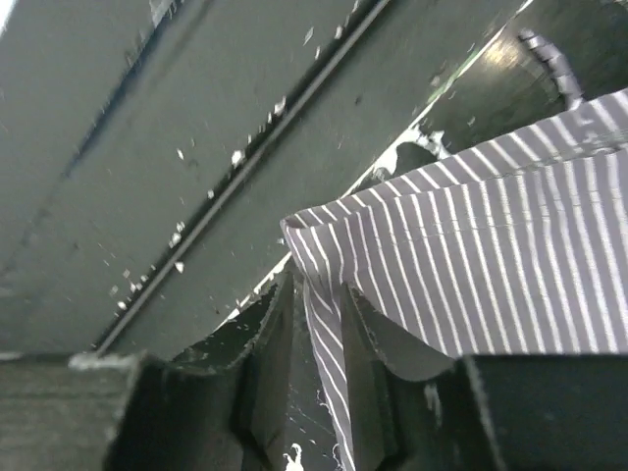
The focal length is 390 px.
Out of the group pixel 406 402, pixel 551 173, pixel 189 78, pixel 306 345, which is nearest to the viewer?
pixel 406 402

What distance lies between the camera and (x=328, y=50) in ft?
0.48

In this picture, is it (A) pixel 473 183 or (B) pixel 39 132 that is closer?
(A) pixel 473 183

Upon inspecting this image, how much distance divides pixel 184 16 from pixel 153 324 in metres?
0.14

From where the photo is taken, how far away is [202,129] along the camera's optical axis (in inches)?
6.44

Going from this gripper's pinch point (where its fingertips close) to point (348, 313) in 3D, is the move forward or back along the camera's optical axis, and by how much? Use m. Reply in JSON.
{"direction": "back", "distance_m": 0.032}

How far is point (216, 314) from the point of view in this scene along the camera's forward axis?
18.8 cm

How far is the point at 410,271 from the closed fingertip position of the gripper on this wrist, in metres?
0.04

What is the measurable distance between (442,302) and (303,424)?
0.10 metres

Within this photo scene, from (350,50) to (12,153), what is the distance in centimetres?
16.8

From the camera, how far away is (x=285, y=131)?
0.16 metres

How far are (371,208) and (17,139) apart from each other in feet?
0.56

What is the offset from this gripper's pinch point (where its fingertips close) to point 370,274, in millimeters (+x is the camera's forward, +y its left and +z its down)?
(10, -23, -5)

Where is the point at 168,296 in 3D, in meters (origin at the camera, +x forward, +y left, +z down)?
(0.192, 0.075, 0.029)

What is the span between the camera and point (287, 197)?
166 millimetres

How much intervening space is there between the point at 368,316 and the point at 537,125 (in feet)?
0.30

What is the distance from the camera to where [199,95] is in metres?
0.16

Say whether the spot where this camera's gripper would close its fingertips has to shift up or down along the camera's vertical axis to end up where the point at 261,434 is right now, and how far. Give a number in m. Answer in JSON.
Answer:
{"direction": "down", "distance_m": 0.021}

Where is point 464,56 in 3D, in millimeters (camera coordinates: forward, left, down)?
(139, -54, -67)

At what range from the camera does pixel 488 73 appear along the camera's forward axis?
13.9cm

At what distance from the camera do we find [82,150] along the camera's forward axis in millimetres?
176

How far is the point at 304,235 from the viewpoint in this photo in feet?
0.54

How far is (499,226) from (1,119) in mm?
227

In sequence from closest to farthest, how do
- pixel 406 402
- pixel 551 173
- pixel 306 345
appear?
pixel 406 402, pixel 551 173, pixel 306 345

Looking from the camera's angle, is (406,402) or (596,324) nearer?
(406,402)

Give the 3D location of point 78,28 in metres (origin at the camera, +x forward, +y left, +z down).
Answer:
(0.162, 0.102, -0.090)
